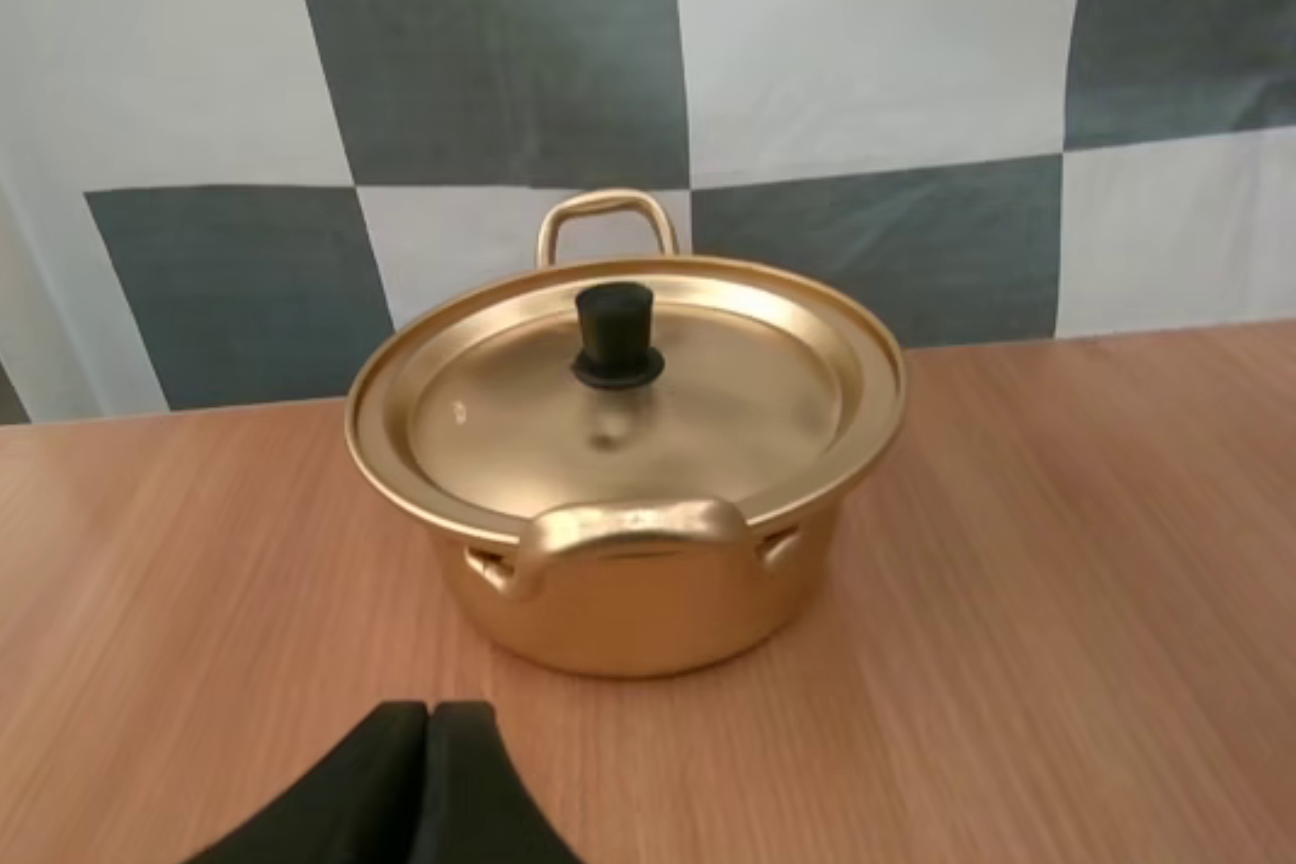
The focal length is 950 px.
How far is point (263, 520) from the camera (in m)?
0.377
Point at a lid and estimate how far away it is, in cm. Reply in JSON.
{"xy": [668, 374], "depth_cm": 29.1}
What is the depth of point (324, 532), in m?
0.365
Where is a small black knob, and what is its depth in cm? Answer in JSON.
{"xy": [620, 357], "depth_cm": 28.2}
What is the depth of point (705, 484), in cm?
24.4
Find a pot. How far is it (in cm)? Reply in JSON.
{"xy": [624, 442], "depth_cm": 26.2}
